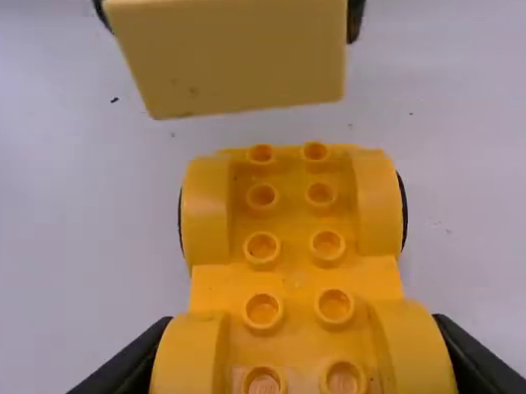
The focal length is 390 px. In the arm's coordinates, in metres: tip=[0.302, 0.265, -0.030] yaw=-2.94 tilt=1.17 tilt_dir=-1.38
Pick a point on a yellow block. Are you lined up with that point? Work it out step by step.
Yellow block: at (219, 32)
Spot straight below the gripper: (308, 338)
Offset right in the picture ≈ -0.013 m
Offset up in the picture ≈ 0.015 m
Picture right, in the arm's axes = (cos(yaw), sin(yaw)) = (cos(-2.94), sin(-2.94)) = (-0.980, -0.200)
Picture up, in the arm's axes = (-sin(yaw), cos(yaw)) = (0.200, -0.980)
Move = offset right × picture right + offset up × picture up = -0.013 × (-0.980, -0.200) + 0.015 × (0.200, -0.980) = (0.016, -0.012) m
Target = tip + move = (0.302, 0.265) + (0.016, -0.012) = (0.318, 0.253) m
Length of the move = √(0.016² + (-0.012)²) = 0.02000 m
Lined up (within 0.02 m)? 0.02000 ≥ 0.02, so no
